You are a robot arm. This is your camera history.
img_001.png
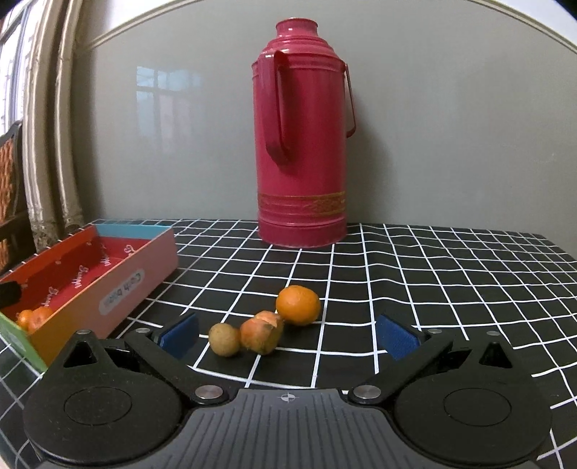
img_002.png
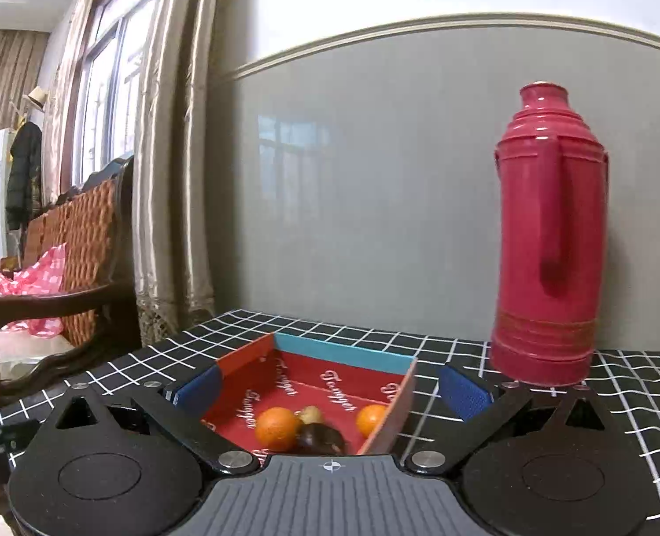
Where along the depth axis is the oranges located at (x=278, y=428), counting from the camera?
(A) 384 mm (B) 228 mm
B
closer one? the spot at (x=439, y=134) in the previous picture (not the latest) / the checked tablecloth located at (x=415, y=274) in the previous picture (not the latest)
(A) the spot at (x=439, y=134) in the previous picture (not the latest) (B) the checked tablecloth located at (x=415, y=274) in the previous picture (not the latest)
B
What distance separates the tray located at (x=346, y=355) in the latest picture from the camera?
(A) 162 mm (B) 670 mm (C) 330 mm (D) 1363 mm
C
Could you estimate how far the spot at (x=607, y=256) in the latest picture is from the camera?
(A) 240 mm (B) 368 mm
B
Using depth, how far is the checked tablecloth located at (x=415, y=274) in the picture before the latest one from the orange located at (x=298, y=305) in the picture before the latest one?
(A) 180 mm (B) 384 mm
A
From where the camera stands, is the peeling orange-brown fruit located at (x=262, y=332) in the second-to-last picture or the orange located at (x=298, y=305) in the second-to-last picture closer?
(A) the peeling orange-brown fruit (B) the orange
A
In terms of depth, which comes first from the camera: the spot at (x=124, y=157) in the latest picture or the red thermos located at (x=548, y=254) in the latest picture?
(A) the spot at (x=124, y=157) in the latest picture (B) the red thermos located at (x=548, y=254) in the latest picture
B
